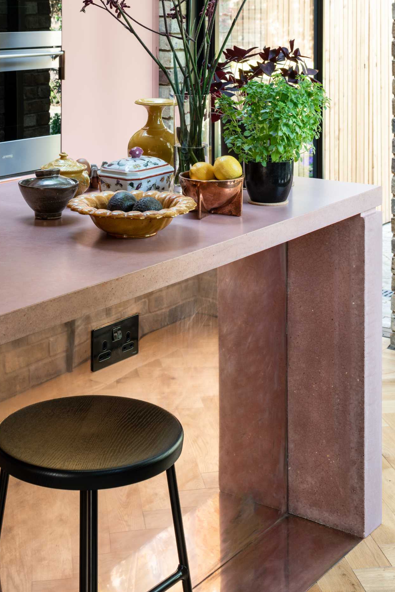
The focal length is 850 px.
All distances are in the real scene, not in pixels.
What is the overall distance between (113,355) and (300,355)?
82 centimetres

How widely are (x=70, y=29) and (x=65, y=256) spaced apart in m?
2.99

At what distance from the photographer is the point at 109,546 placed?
2.01m

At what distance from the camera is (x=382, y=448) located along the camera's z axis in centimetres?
314

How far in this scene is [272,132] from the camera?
207 cm

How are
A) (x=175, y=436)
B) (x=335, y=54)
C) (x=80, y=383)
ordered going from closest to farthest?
(x=175, y=436) < (x=80, y=383) < (x=335, y=54)

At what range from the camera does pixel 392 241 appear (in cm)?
397

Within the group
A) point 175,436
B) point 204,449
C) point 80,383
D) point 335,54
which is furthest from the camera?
point 335,54

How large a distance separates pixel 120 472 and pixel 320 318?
4.14ft

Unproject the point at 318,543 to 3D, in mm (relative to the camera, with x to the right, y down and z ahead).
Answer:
(361, 738, 2566)

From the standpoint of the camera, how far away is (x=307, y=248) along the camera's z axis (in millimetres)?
2530

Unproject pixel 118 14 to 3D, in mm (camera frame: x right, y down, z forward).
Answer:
(-199, -711, 2128)

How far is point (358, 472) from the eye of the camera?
2.56 meters

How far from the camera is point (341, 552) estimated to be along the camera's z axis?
8.30ft

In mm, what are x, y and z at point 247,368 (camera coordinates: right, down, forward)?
(145, 210, 2490)

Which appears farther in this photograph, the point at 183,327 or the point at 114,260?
the point at 183,327

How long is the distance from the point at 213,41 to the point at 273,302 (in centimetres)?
240

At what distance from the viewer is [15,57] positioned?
4.07m

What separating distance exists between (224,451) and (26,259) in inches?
39.0

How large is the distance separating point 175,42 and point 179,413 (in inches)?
126

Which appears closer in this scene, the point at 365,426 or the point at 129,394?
the point at 129,394

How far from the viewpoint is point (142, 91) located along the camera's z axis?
4852mm
